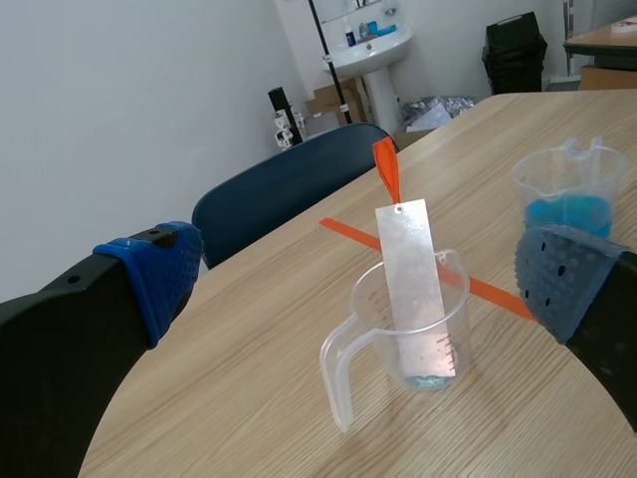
<question>The point at <84, 244> or the strip located at <410, 264>: which one is farther away from the camera?</question>
<answer>the point at <84, 244></answer>
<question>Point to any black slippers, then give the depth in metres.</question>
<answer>The camera can't see the black slippers from here.</answer>
